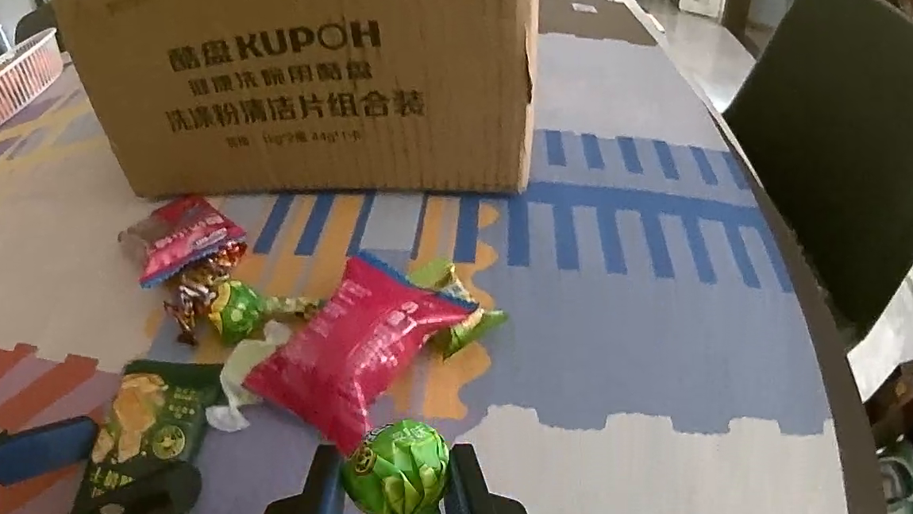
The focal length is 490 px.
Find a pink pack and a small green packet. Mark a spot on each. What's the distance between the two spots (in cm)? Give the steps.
Pink pack: at (375, 322), depth: about 15.9 cm
Small green packet: at (437, 276), depth: about 19.7 cm
Gap in the image plane: about 3.0 cm
Depth gap = 19.7 - 15.9 = 3.8 cm
Distance = sqrt(gap in the image plane^2 + depth gap^2) = sqrt(3.0^2 + 3.8^2) = 4.8 cm
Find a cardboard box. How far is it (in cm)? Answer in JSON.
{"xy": [340, 40], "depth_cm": 17.5}
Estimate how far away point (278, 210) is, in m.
0.250
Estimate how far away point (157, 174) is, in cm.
25.2
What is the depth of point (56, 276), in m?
0.250
